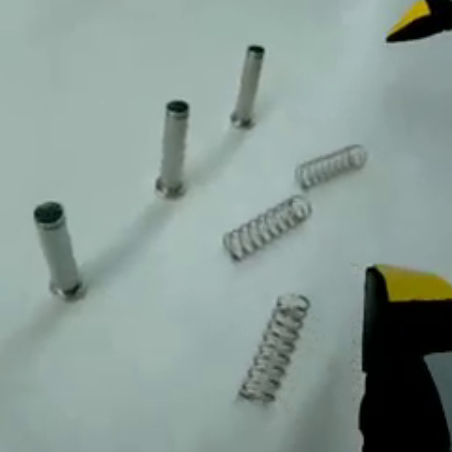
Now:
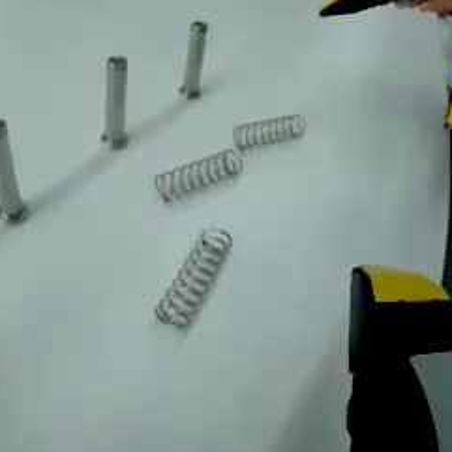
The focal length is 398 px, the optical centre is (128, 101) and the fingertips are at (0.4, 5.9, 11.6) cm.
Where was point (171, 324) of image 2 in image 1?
[256, 401]
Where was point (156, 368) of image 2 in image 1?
[243, 449]
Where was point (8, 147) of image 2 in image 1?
[66, 236]
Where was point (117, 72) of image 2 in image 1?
[177, 120]
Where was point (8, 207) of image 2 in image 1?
[63, 283]
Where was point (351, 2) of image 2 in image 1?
[418, 28]
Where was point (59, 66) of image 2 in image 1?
[93, 92]
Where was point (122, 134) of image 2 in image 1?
[179, 181]
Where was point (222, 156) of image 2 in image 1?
[288, 203]
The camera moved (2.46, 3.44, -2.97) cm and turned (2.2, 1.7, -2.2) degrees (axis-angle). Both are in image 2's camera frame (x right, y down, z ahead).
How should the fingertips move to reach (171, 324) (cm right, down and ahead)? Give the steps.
Same point in image 1: (256, 401)
Lens distortion: too large to triangulate
Depth: about 15.2 cm
Right of the camera: about 1.9 cm
Down from the camera: about 9.6 cm
From the fingertips = (right, down, depth) - fingertips = (1.9, 9.6, 15.2) - (0.4, 5.9, 11.6) = (1.5, 3.7, 3.6) cm
Between the fingers? no
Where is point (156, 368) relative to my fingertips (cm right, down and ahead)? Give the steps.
Same point in image 1: (243, 449)
Lens distortion: too large to triangulate
Depth: about 13.4 cm
Right of the camera: about 1.1 cm
Down from the camera: about 10.8 cm
From the fingertips = (right, down, depth) - fingertips = (1.1, 10.8, 13.4) - (0.4, 5.9, 11.6) = (0.7, 4.9, 1.8) cm
Between the fingers? no
